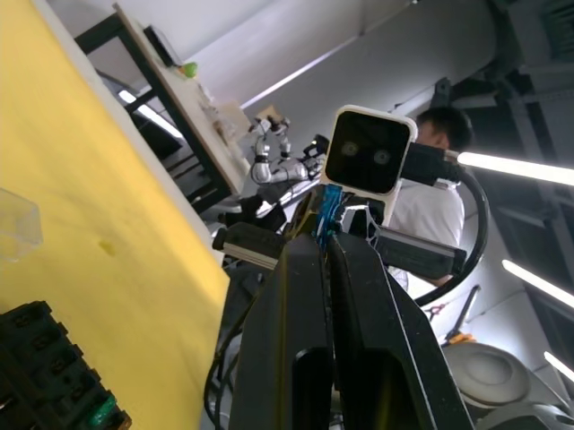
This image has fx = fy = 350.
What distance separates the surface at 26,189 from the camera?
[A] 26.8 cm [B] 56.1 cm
A
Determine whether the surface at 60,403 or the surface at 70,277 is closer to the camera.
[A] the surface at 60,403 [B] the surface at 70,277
A
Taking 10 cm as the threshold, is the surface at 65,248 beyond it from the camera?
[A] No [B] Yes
B
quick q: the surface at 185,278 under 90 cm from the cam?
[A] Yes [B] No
A
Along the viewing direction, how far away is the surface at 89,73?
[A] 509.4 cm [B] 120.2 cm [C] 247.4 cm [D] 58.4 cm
D
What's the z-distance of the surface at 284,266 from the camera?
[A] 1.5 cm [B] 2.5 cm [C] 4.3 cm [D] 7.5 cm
D
